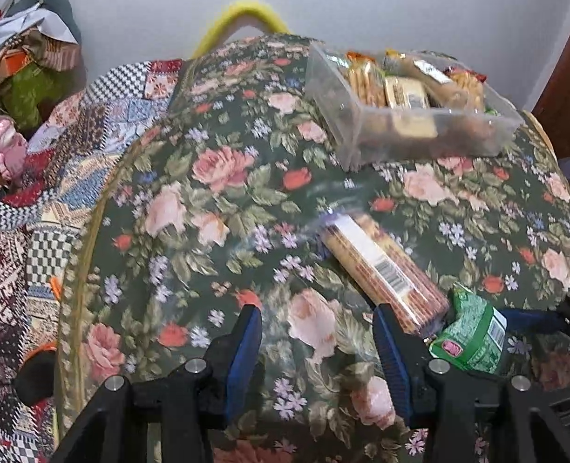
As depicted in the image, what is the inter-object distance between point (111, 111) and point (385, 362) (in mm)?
876

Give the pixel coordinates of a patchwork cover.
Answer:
[39,227]

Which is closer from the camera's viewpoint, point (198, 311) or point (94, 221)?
point (198, 311)

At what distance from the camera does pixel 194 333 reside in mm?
189

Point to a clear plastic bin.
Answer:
(337, 124)

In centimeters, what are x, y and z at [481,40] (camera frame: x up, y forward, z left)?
(120.8, 115.0, -115.5)

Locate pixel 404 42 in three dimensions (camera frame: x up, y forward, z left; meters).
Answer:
(1.062, 1.233, -0.628)

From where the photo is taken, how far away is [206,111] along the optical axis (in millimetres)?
328

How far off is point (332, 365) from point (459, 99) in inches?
11.05

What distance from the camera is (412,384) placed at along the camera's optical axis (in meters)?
0.066

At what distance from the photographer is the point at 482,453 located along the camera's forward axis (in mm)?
119

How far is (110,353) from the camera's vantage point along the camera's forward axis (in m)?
0.196

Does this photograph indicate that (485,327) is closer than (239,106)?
Yes

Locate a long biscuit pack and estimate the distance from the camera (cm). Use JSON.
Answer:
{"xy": [383, 268], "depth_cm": 18.4}

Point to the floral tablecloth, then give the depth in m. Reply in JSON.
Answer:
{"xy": [225, 180], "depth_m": 0.275}

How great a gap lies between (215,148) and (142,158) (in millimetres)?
102

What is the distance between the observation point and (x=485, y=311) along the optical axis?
15.2cm

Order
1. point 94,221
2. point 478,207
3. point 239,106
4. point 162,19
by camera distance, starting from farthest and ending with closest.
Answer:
point 162,19 → point 239,106 → point 94,221 → point 478,207

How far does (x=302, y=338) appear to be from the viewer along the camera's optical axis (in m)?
0.185

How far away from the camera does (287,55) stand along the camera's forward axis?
0.440 meters

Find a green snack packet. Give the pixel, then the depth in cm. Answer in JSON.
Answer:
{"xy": [472, 334], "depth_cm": 14.6}

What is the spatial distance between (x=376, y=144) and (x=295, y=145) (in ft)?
0.293
